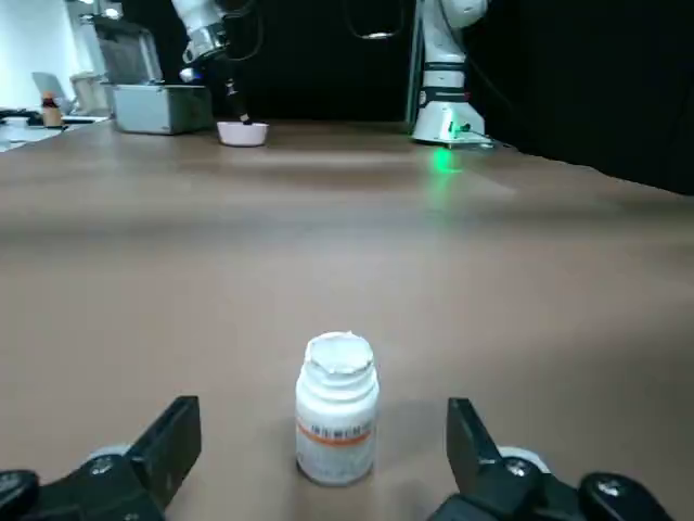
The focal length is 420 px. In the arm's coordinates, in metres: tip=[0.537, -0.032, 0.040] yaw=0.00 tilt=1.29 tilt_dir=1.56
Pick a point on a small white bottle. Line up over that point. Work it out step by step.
Small white bottle: at (337, 424)
Spot straight below the gripper: (326, 409)
Offset right in the picture ≈ 0.004 m
Offset up in the picture ≈ -0.002 m
Picture right, in the arm's axes = (cos(yaw), sin(yaw)) = (cos(0.00), sin(0.00)) = (1.000, 0.000)
Picture up, in the arm's axes = (-sin(yaw), cos(yaw)) = (0.000, 1.000)
Move = offset right × picture right + offset up × picture up = 0.004 × (1.000, 0.000) + (-0.002) × (0.000, 1.000) = (0.004, -0.002) m
New position = tip + move = (0.537, -0.032) + (0.004, -0.002) = (0.541, -0.034) m
Length of the move = √(0.004² + (-0.002)²) = 0.004 m
Lined up before the move (within 0.02 m)? 0.004 < 0.02, so yes
